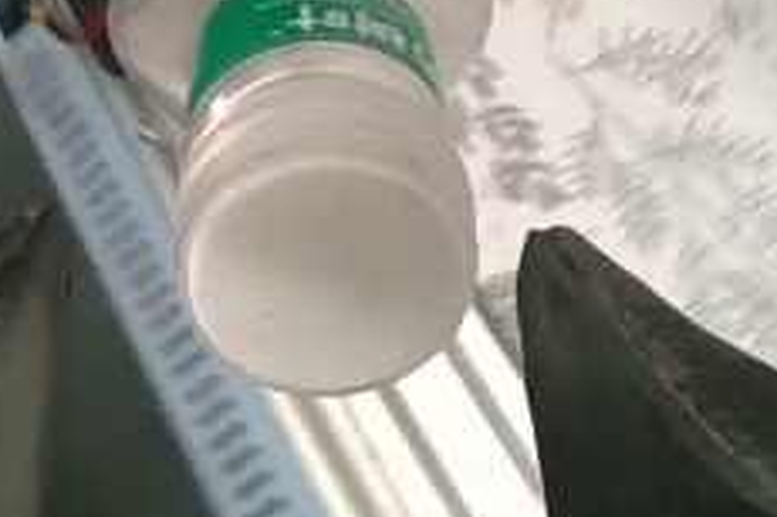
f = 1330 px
**how wide would u say the small round white plastic cap at (326, 251) is
In centimetres, please. Roughly is fine. Digits only.**
4

**How far is the small round white plastic cap at (326, 251) from where the picture was taken? In centimetres, please. Roughly is fine. Digits only.**
17

